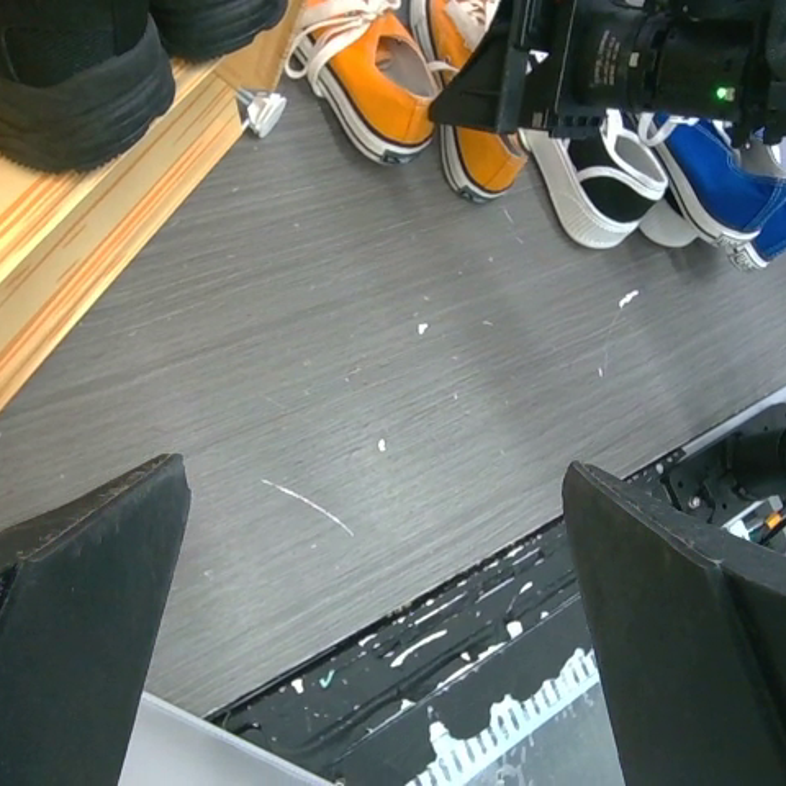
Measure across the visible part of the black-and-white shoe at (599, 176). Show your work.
Actual span: about 9.6 cm
Edges: (551, 197), (653, 154)
Span in pixels = sqrt((653 - 551)^2 + (197 - 154)^2) = 111 px
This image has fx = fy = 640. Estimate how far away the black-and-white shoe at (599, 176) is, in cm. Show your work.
Distance = focal length * actual span / span in pixels = 640 * 9.6 / 111 = 55.4 cm
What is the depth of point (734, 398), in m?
0.66
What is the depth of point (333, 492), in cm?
47.5
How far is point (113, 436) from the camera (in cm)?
42.5
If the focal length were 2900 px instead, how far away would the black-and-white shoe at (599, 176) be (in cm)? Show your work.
Distance = focal length * actual span / span in pixels = 2900 * 9.6 / 111 = 250.8 cm
